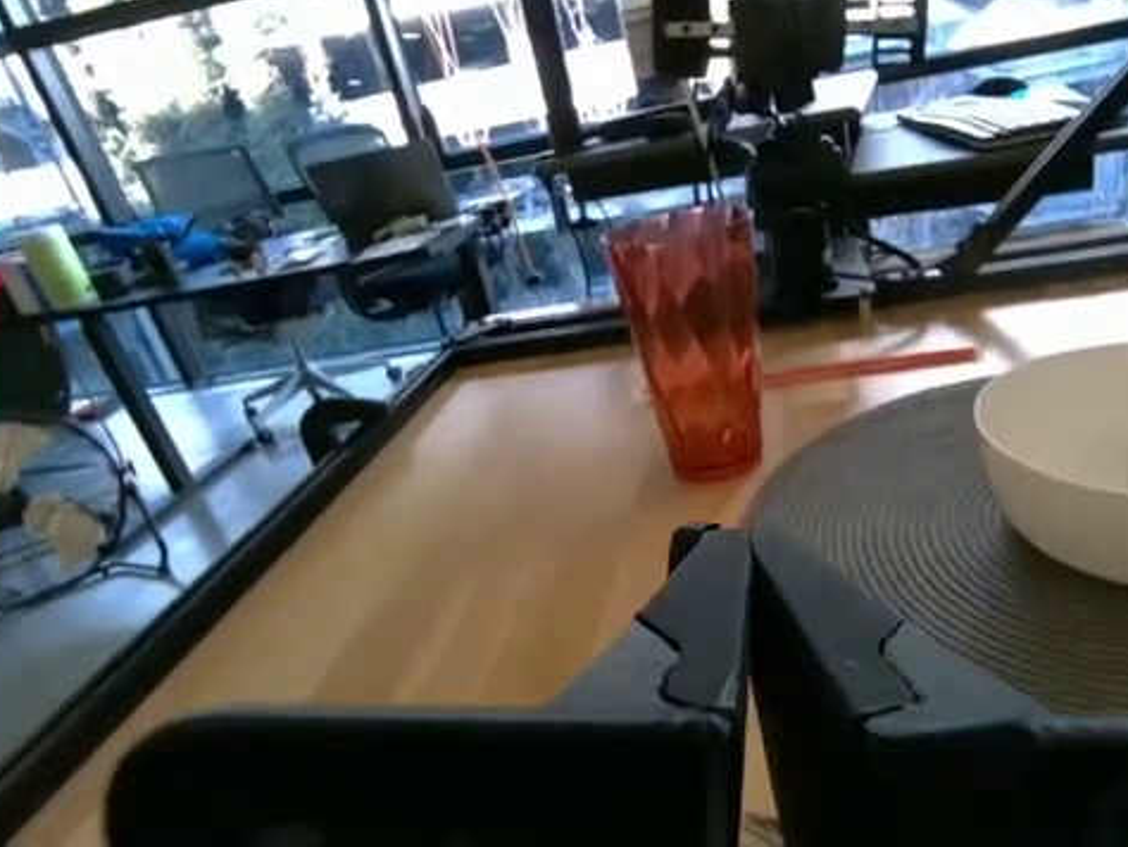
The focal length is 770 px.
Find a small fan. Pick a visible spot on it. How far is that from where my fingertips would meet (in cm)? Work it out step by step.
Where the fingertips would meet: pixel (747, 560), depth ~ 11.0 cm
Small fan: pixel (15, 491), depth ~ 229.2 cm
Forward = object depth - fingertip depth = 229.2 - 11.0 = 218.2 cm
Right of the fingertips ~ -199.9 cm
Down from the fingertips ~ 17.7 cm
Total distance = sqrt(forward**2 + right**2 + down**2) = sqrt(218.2**2 + (-199.9)**2 + 17.7**2) = 296.5 cm
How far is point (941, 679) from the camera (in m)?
0.06
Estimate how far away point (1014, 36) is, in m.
3.04
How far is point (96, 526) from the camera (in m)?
2.35
